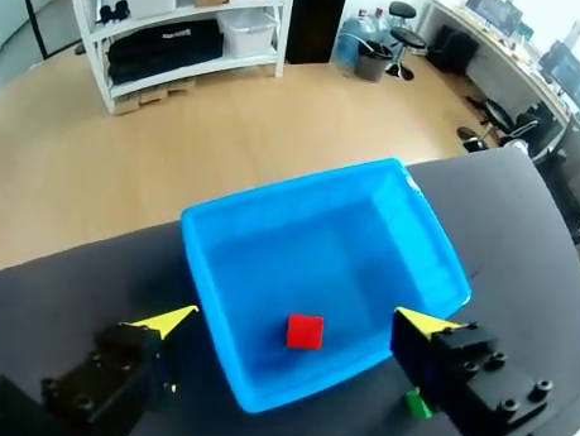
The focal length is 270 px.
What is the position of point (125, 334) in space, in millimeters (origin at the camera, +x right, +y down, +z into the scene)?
(-55, 39, 71)

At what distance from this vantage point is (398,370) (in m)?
0.230

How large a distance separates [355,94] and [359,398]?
1.721 metres

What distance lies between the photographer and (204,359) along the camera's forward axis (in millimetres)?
219

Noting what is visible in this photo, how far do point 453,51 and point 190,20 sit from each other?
2306mm

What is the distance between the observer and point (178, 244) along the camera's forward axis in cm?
27.0

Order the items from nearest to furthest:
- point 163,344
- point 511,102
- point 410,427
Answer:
point 163,344, point 410,427, point 511,102

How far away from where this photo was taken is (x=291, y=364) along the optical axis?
0.223 m

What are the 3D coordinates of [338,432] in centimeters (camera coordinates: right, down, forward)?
(4.6, 21.3, 19.6)

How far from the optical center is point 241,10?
1.284 metres

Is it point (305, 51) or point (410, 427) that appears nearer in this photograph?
point (410, 427)

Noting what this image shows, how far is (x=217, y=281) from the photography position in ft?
0.815

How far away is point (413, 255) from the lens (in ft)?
0.891

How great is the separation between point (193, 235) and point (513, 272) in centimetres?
44.8

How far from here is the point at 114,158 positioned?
44.05 inches

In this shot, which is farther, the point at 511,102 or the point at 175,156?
the point at 511,102

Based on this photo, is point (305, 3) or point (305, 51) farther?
point (305, 51)

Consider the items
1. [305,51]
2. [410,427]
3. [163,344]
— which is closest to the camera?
[163,344]

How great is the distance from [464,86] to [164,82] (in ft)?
8.901

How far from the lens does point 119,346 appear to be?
0.210 ft

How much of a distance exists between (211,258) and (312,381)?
0.151 metres

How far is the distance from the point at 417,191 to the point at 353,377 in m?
0.200

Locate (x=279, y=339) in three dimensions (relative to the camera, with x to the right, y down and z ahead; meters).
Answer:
(-0.010, 0.115, 0.235)
